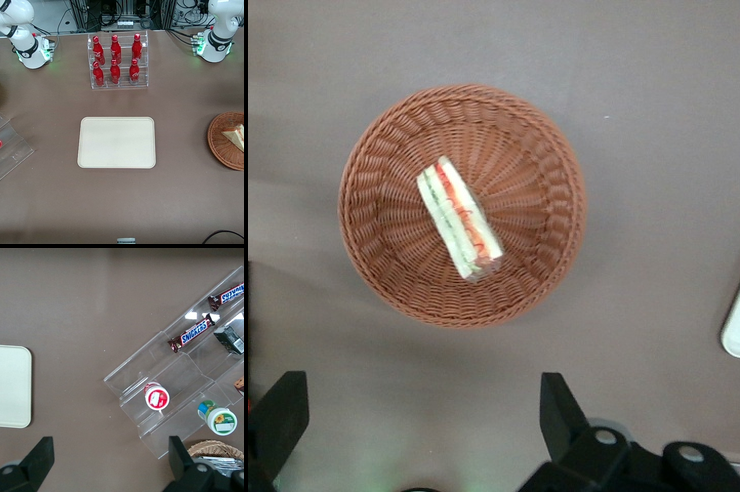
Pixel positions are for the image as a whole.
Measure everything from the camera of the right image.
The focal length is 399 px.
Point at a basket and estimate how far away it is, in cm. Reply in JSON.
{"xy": [461, 204], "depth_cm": 44.2}
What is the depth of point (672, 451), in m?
0.10
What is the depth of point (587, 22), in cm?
45.5
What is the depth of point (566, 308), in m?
0.56
